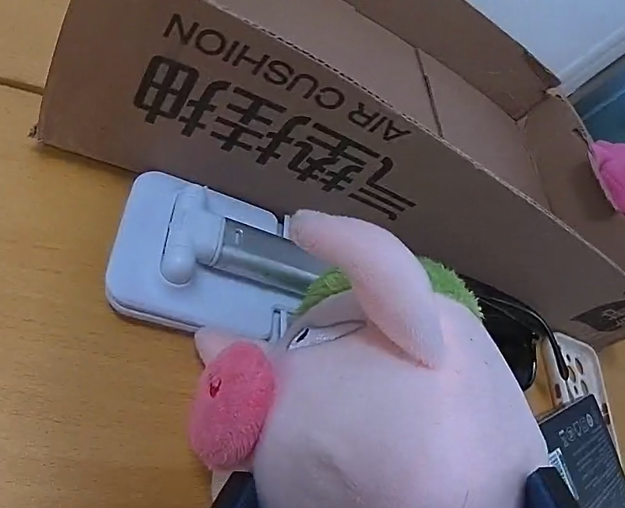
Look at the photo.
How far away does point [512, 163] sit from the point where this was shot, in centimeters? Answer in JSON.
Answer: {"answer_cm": 48.1}
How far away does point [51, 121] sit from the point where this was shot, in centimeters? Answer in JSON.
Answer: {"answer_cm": 17.0}
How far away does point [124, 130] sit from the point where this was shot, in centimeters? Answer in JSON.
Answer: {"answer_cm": 17.4}
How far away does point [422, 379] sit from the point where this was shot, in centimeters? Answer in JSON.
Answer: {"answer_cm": 10.5}
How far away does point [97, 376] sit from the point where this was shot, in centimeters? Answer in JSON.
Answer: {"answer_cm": 15.3}
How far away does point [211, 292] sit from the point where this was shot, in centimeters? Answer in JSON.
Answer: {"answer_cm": 18.1}
